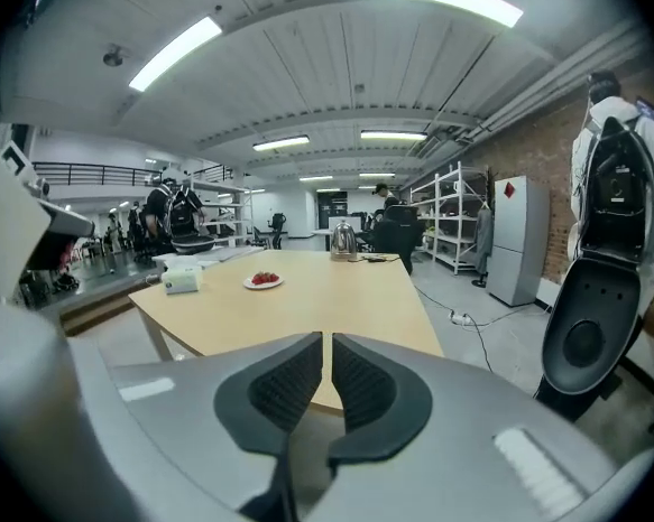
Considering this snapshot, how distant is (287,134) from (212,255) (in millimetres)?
3276

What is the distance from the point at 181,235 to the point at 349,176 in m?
4.796

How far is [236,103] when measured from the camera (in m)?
1.791

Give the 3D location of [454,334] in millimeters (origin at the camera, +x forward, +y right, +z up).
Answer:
(1270, 1156, -684)

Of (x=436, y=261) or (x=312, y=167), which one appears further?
(x=312, y=167)

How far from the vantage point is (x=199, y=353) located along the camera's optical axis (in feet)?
0.892

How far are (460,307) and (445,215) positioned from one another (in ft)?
7.265

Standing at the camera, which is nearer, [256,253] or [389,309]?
[389,309]

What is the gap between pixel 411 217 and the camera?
137.8cm

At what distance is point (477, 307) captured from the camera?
1.589 metres

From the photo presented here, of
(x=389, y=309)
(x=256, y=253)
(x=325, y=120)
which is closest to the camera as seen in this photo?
(x=389, y=309)

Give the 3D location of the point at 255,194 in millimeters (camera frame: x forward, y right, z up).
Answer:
(5300, -2472, 2270)

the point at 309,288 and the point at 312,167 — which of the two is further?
the point at 312,167

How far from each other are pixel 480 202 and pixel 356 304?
140.10 inches

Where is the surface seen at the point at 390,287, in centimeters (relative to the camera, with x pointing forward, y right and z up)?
(57.2, 22.4, -9.4)

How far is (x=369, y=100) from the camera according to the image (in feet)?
6.371

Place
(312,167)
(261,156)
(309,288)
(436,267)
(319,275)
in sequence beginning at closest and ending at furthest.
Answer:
(309,288) < (319,275) < (436,267) < (261,156) < (312,167)

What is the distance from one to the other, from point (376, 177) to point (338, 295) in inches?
206.98

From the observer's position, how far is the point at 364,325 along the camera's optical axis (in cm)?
37.3

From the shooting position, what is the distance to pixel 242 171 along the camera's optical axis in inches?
170.46

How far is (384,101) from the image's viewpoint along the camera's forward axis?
192.9cm

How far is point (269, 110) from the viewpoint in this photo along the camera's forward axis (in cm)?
212.1

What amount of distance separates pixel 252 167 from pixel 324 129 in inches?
106.21
